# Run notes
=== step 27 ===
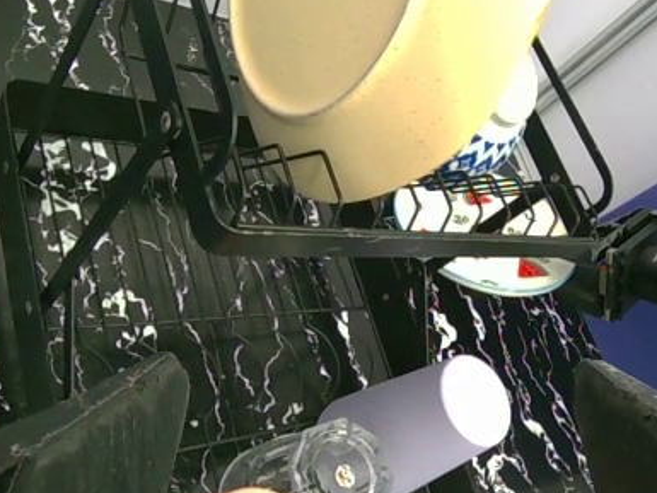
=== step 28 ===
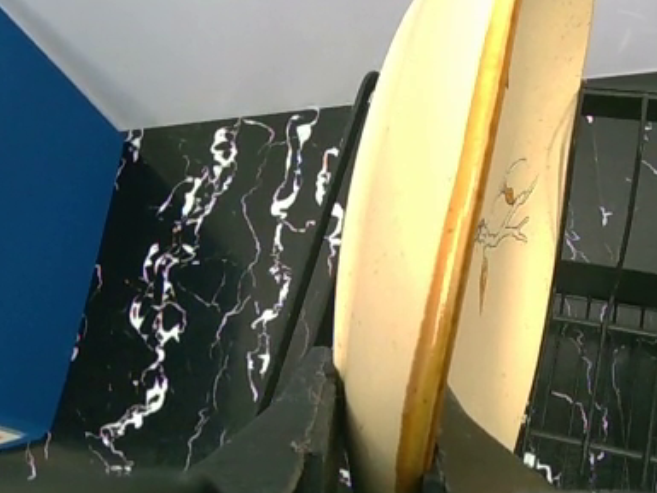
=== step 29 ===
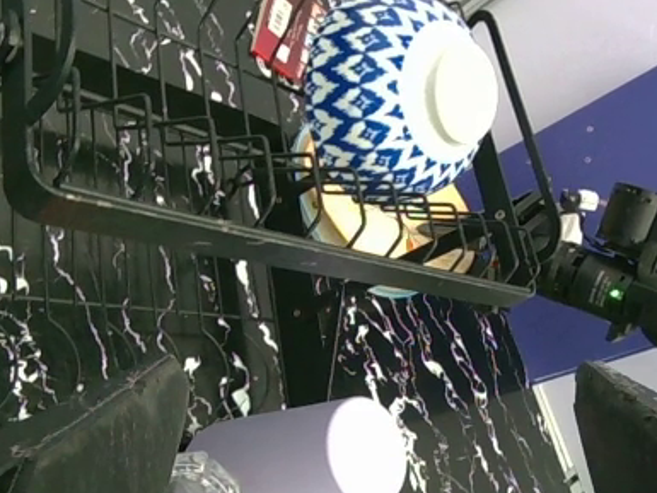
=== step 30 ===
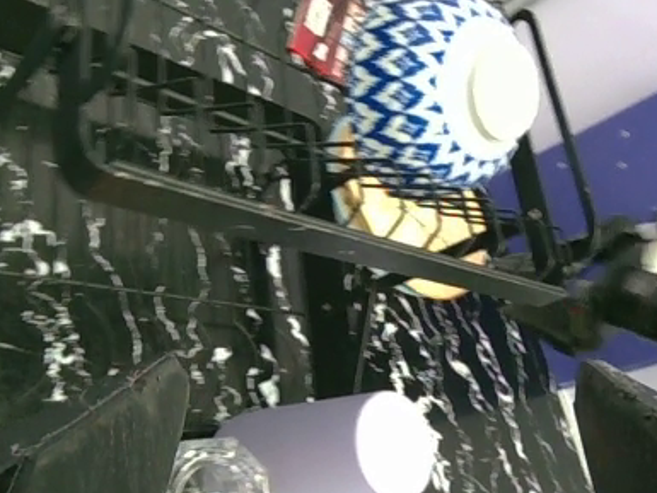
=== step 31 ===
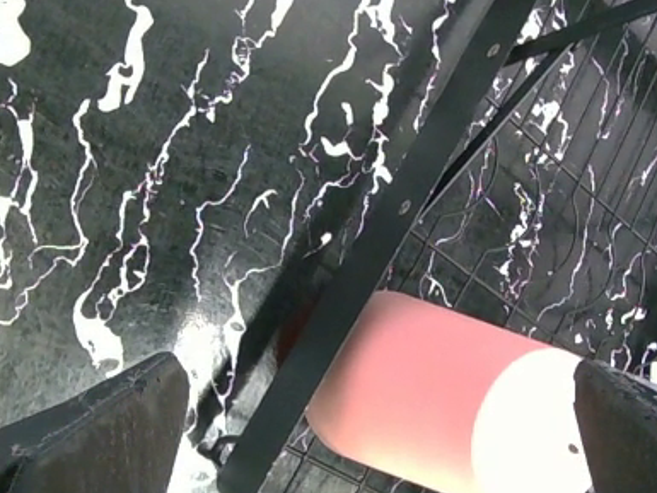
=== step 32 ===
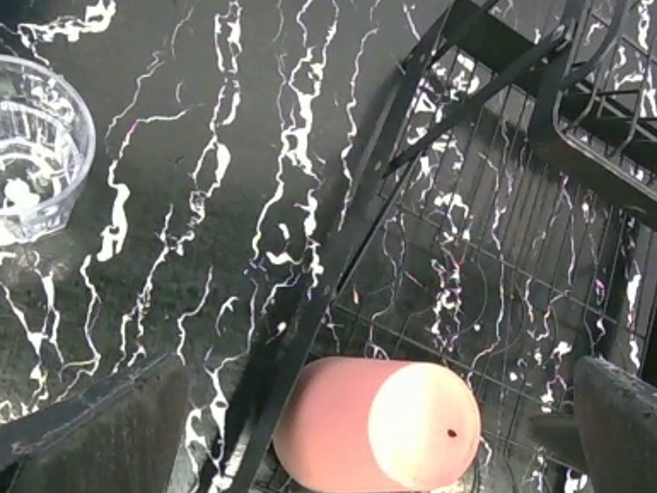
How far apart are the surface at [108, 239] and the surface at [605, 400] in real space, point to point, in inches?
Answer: 14.4 inches
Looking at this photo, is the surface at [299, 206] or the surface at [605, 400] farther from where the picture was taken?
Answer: The surface at [299, 206]
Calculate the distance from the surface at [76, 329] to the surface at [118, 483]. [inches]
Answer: 12.8 inches
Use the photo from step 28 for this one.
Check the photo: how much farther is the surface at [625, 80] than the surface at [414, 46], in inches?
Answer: 17.2 inches
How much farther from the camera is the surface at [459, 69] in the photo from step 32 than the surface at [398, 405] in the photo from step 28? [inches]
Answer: 18.5 inches
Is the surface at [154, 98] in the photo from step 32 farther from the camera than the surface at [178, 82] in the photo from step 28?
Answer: No
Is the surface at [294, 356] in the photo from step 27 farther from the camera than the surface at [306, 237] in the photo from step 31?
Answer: Yes
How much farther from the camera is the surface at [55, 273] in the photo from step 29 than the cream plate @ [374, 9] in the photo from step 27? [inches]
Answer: 7.8 inches
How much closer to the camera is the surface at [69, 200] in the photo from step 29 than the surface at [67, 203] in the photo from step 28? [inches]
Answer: 15.1 inches
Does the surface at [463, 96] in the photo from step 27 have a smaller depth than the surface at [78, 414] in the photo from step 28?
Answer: Yes
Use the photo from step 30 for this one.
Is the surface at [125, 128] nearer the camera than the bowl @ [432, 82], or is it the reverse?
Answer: The bowl @ [432, 82]
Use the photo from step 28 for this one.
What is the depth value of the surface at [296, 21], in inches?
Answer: 20.4 inches
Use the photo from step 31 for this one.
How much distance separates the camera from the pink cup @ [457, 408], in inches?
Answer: 8.7 inches
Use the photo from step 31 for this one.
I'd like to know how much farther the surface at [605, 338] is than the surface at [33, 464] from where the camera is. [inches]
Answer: 13.5 inches
